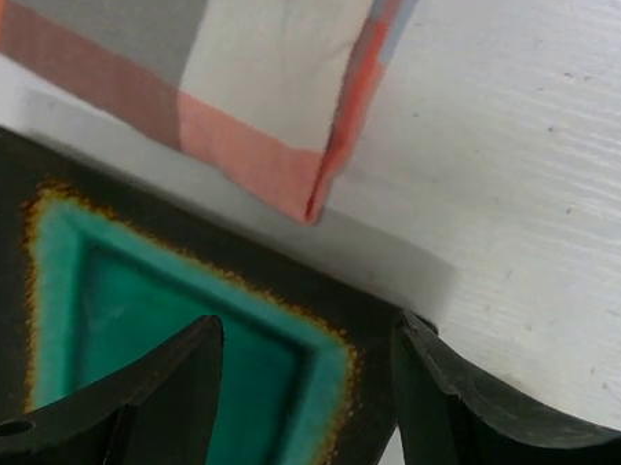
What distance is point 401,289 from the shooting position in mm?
207

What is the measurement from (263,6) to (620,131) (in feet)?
0.405

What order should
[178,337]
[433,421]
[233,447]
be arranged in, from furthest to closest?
[233,447], [178,337], [433,421]

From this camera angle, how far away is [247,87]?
7.90 inches

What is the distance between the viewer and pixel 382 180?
0.644ft

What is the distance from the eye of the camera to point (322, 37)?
0.186 meters

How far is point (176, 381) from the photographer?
4.05 inches

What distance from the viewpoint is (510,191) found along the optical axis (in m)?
0.179

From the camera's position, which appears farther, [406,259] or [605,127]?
[406,259]

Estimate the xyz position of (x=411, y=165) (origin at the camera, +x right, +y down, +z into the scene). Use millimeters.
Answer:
(35, -23, 191)

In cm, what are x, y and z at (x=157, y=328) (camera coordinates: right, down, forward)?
(-7.1, 4.4, 25.2)

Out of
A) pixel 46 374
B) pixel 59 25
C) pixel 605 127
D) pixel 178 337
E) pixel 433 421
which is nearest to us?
pixel 433 421

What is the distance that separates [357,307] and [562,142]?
8.8 cm

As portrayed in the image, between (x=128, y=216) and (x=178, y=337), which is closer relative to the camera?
(x=178, y=337)

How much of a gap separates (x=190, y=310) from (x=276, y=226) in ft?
0.187

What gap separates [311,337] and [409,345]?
10.2 cm

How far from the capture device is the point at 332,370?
8.55 inches

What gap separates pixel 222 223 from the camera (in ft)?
0.759

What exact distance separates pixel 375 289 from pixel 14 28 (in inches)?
7.53

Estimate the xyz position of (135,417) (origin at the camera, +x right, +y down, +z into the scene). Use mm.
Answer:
(-26, 28, 81)

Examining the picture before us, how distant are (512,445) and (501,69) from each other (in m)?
0.140

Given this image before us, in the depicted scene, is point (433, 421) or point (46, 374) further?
point (46, 374)

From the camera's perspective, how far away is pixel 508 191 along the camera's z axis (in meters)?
0.179
